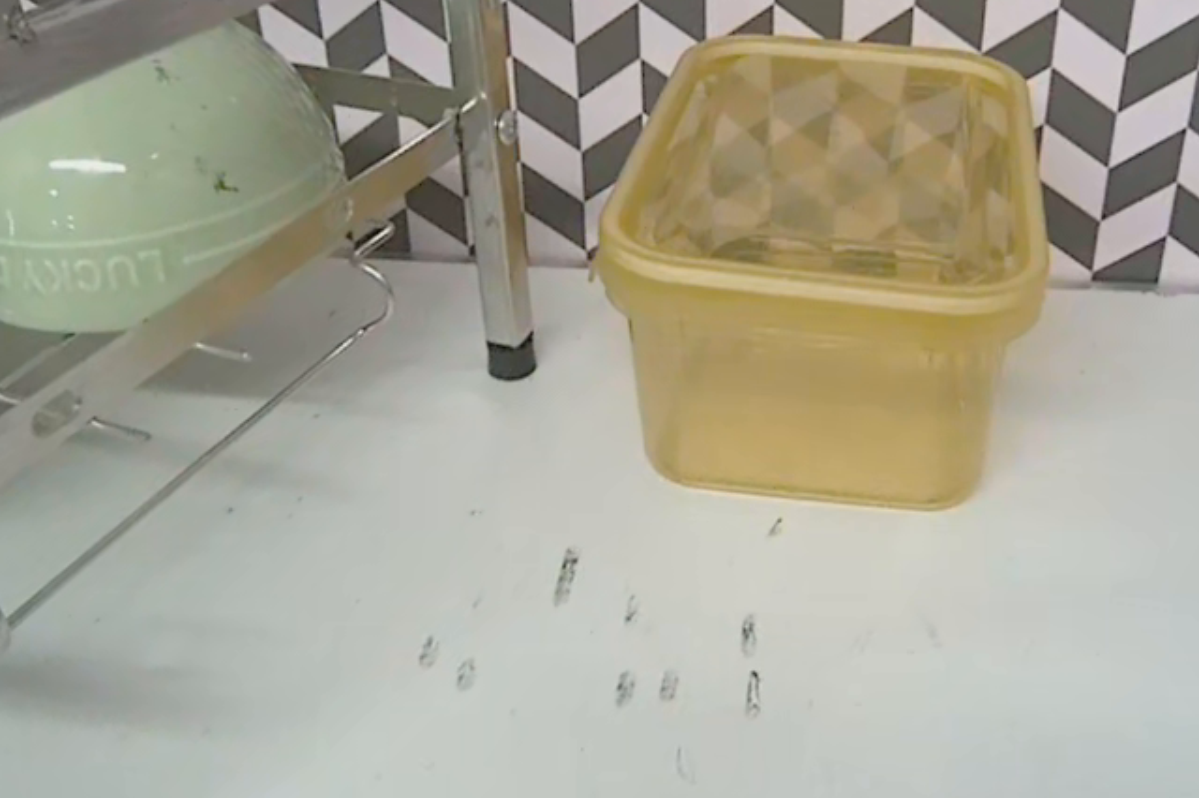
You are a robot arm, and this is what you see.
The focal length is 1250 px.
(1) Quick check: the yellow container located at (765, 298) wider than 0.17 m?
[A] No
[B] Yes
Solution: A
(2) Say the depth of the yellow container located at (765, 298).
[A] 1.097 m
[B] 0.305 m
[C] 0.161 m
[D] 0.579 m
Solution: B
